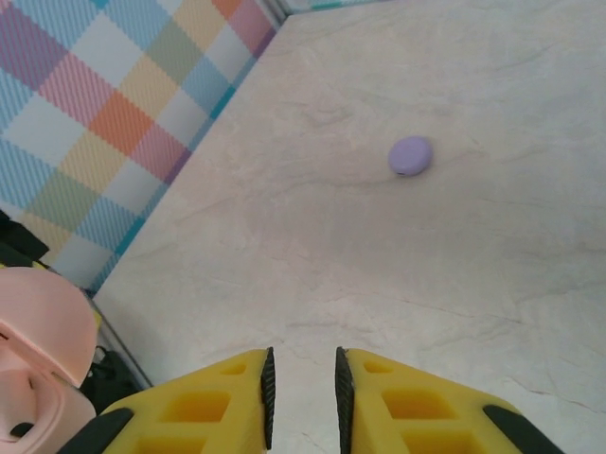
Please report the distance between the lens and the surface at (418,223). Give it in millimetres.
399 millimetres
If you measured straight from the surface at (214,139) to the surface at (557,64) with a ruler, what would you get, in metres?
0.543 metres
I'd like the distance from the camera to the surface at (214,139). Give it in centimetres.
71.5 centimetres
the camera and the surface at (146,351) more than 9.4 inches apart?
Yep
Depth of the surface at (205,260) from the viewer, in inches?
22.0 inches
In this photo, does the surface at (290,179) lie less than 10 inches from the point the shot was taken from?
Nope
